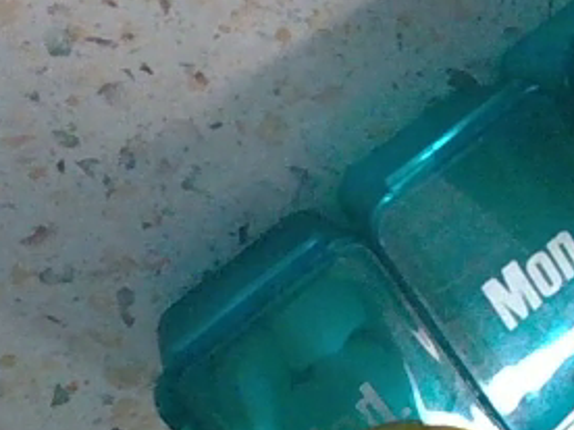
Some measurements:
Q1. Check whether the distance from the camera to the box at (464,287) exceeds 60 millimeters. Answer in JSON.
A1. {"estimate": true}

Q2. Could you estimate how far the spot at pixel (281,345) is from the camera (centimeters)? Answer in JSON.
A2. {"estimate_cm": 9.1}

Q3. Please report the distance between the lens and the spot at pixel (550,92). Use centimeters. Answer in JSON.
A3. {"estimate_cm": 9.1}

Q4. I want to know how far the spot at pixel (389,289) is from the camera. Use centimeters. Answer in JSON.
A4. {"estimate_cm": 9.2}

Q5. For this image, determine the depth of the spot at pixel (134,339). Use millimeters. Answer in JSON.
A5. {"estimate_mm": 110}

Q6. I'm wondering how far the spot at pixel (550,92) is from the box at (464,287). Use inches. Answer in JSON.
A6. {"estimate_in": 1.0}

